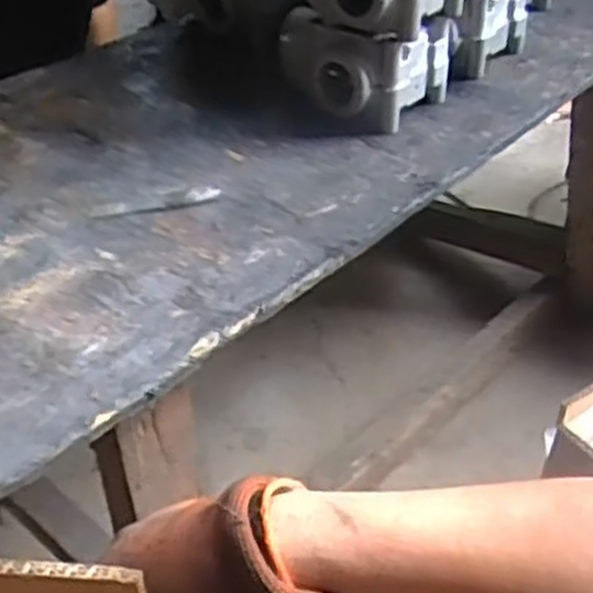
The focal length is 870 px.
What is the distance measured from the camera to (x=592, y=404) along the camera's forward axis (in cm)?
69.1

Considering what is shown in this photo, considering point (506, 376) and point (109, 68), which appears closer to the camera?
point (109, 68)

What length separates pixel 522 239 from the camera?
137.2 centimetres

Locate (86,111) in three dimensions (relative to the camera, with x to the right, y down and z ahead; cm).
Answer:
(-20.0, -17.6, 82.3)

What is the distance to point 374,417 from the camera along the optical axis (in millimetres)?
1123

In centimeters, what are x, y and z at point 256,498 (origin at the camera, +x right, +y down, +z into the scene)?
(-1.7, 8.6, 37.9)

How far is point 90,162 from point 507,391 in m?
0.670

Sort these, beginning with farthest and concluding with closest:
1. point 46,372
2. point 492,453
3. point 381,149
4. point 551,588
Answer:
point 492,453, point 381,149, point 46,372, point 551,588

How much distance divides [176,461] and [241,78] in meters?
0.396

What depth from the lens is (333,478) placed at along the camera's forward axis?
3.279 ft

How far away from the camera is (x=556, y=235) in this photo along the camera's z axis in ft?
4.445

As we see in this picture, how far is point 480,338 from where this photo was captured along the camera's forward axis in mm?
1181

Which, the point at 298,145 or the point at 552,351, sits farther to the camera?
the point at 552,351

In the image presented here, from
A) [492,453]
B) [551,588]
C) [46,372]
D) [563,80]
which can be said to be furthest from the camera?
[492,453]

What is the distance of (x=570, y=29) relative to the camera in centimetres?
100.3

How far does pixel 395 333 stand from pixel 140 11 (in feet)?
4.272

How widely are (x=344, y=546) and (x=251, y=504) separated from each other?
0.139 feet

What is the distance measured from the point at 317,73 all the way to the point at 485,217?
70.3cm

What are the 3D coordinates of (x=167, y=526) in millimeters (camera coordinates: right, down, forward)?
(-58, 103, 399)

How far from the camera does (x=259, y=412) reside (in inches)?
45.78

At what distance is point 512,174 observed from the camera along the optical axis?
1665 millimetres

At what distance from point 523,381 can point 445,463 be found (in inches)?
6.56

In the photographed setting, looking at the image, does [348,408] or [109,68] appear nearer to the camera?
[109,68]
